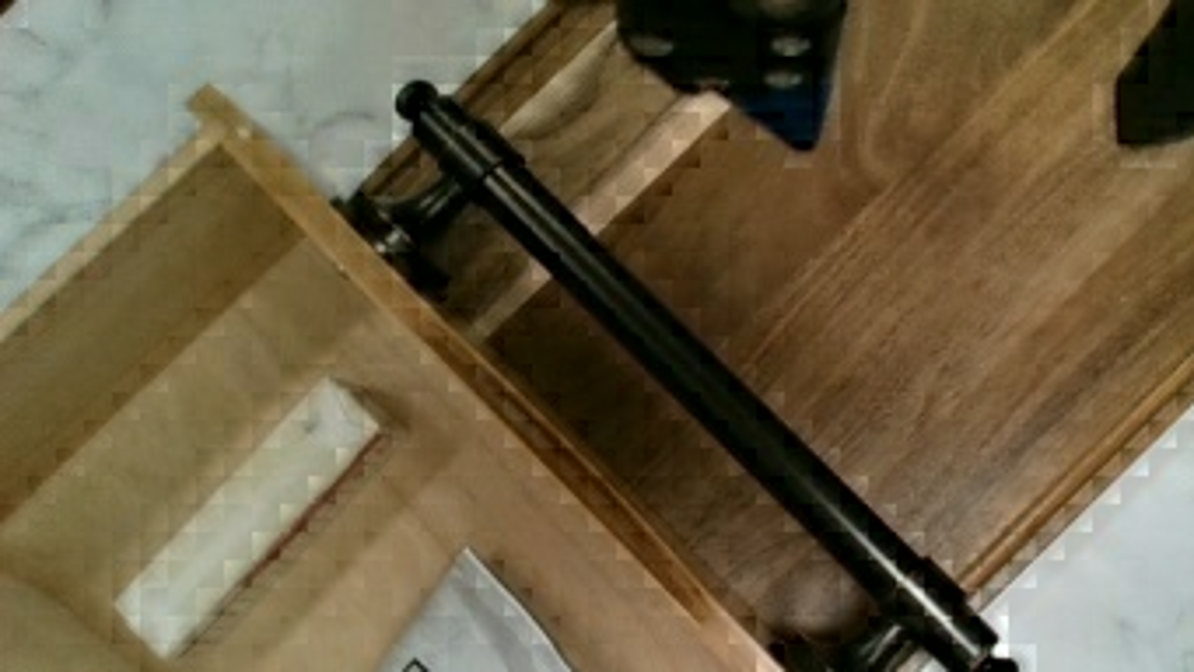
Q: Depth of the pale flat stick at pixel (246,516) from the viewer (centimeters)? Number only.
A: 39.4
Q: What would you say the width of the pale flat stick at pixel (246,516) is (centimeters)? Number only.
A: 2.9
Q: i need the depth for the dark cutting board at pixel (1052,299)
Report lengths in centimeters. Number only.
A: 44.5
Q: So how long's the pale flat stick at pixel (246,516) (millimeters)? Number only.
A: 113
